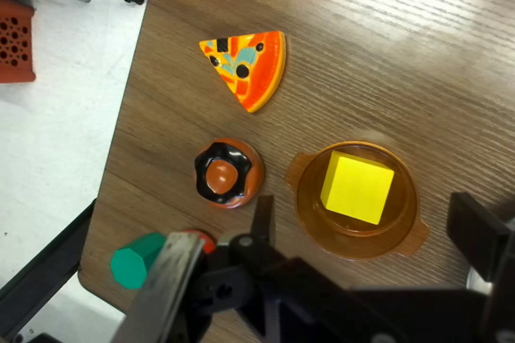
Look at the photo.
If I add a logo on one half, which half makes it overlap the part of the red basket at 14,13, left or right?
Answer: left
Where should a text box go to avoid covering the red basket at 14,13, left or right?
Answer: right
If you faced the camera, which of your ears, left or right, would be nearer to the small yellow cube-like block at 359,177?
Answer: left
